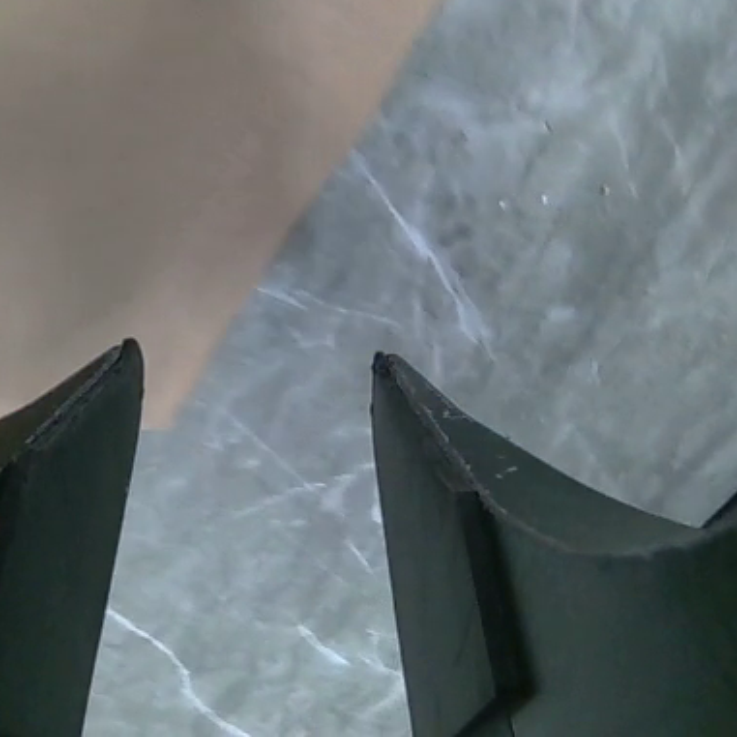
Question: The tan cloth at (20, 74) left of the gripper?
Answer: Yes.

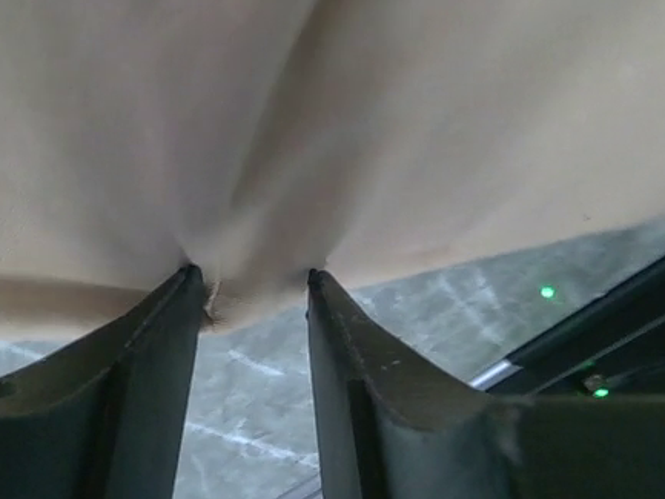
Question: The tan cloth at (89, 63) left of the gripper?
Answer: Yes.

